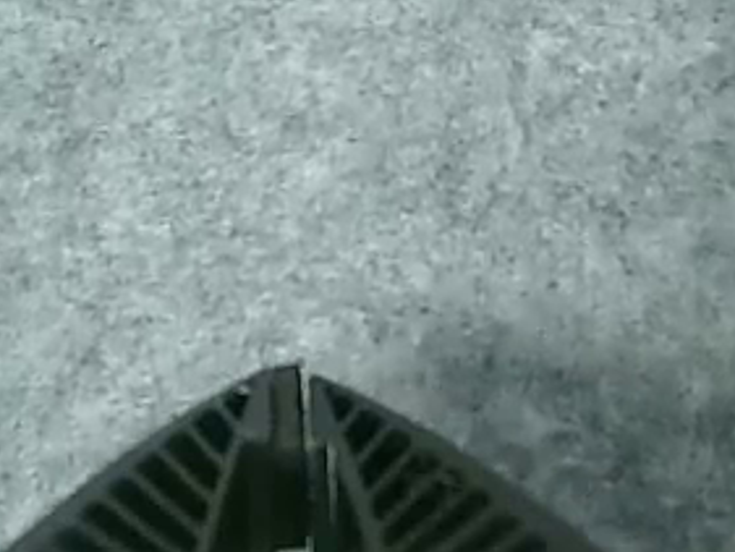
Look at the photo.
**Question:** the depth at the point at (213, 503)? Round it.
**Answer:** 11 centimetres.

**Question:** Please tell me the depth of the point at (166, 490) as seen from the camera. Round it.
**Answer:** 11 centimetres.

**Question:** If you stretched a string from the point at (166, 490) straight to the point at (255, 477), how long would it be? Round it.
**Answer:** 1 centimetre.

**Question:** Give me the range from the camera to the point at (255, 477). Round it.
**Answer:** 12 centimetres.

